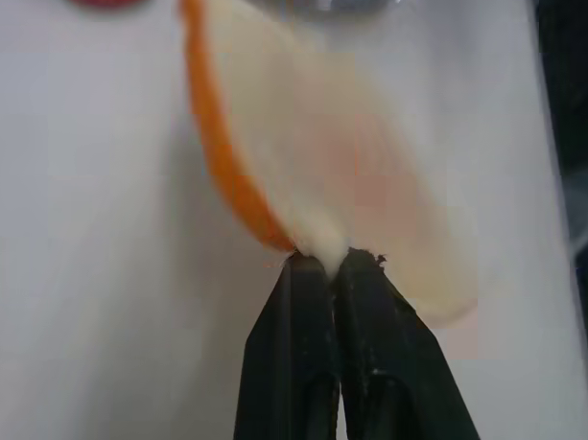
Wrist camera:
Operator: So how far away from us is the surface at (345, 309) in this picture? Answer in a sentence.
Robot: The surface at (345, 309) lies at roughly 3 inches from the camera.
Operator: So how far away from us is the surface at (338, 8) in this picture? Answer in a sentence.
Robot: The surface at (338, 8) lies at roughly 11 inches from the camera.
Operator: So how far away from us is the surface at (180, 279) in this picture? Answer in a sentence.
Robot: The surface at (180, 279) lies at roughly 6 inches from the camera.
